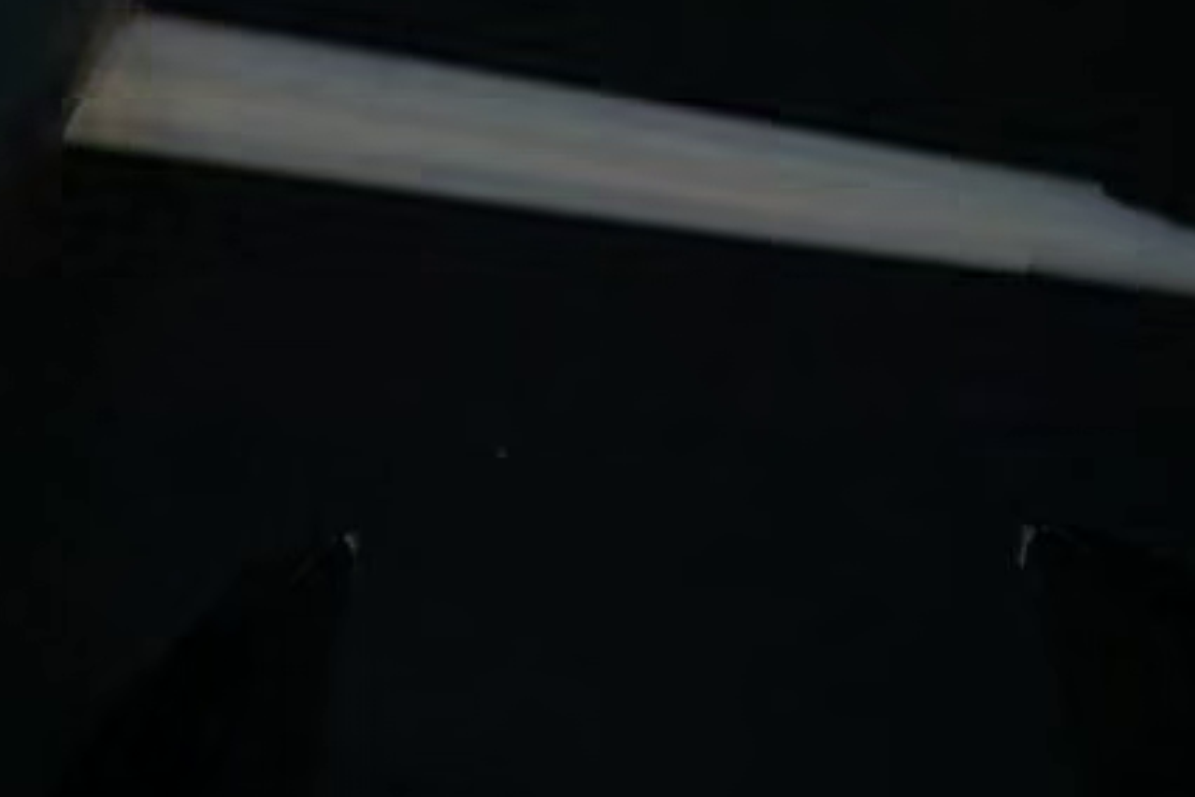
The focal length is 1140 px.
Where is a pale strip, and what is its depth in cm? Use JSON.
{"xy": [770, 186], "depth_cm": 32.8}
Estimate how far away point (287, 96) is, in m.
0.279
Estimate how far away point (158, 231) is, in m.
0.289
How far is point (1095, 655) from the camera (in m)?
0.098
